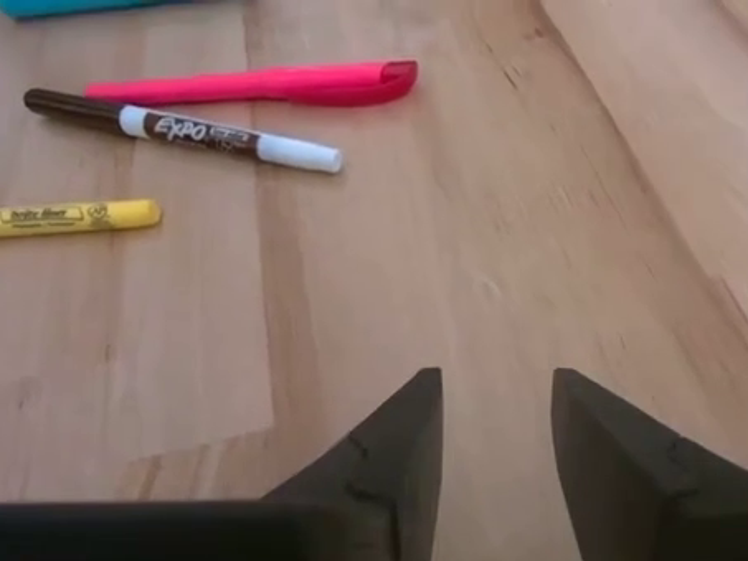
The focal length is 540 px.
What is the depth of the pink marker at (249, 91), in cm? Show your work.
Actual size: about 12.8 cm
Edges: (103, 100), (415, 81)
Size in the image = sqrt((415 - 103)^2 + (100 - 81)^2) = 313 px
Distance from the camera = focal length * actual size / size in the image = 540 * 12.8 / 313 = 22.1 cm
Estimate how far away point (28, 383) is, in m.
0.157
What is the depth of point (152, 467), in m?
0.144
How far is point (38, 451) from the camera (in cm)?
14.7
